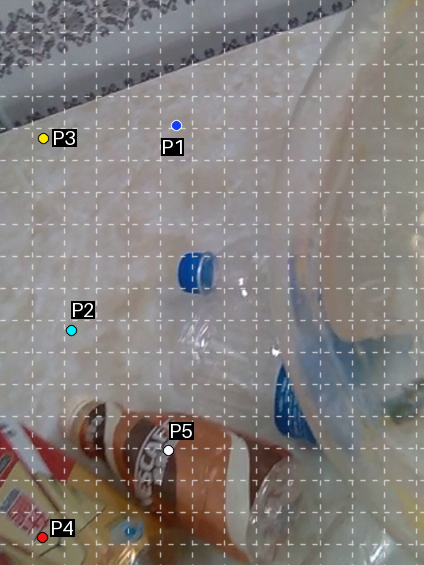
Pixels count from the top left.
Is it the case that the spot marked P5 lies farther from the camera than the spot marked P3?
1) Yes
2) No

2

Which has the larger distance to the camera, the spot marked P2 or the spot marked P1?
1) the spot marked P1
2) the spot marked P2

1

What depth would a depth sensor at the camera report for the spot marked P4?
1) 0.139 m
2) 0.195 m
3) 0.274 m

3

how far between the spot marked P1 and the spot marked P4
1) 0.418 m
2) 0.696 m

1

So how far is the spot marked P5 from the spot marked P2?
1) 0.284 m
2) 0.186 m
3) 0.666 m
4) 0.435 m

2

